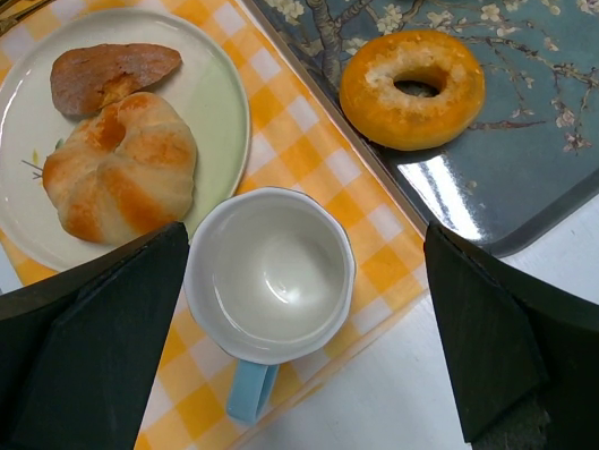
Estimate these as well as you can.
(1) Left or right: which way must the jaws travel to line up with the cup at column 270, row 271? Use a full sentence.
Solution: Relative to my fingers, the cup at column 270, row 271 is on my left.
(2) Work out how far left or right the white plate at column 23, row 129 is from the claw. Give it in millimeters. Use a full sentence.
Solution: Relative to the jaws, the side-to-side position of the white plate at column 23, row 129 is 232 millimeters to the left.
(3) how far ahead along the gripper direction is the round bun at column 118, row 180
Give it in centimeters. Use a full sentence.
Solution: For the fingertips to be even with the round bun at column 118, row 180, the arm must advance 9.5 centimeters.
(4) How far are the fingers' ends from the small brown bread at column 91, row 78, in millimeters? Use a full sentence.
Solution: The distance separating the small brown bread at column 91, row 78 from the fingertips is 251 millimeters.
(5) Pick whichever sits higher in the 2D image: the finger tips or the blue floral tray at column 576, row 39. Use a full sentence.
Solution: The blue floral tray at column 576, row 39 is higher in the 2D image.
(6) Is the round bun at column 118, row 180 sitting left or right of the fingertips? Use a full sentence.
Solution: The round bun at column 118, row 180 is positioned to the gripper's left.
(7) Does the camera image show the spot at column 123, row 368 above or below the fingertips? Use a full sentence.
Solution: The spot at column 123, row 368 appears below the fingertips in the camera image.
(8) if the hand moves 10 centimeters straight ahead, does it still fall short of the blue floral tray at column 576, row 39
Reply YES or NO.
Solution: YES
